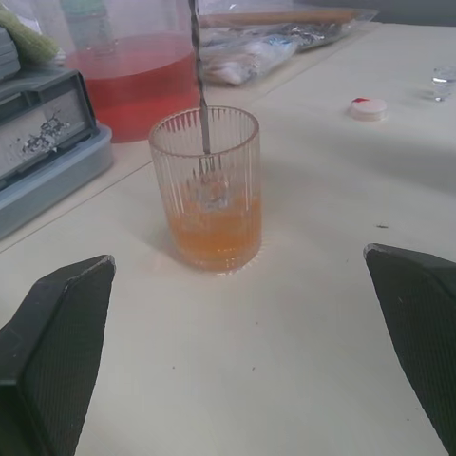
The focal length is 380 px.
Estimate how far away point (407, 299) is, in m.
0.082
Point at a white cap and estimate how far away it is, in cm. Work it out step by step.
Position in the image: (368, 109)
Edges: (350, 109), (387, 109)
Size in the image = 387 - 350 = 37 px
True size ≈ 3.8 cm
Distance = focal length * true size / size in the image = 380 * 3.8 / 37 = 39.0 cm
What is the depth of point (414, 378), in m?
0.079
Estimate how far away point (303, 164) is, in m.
0.353
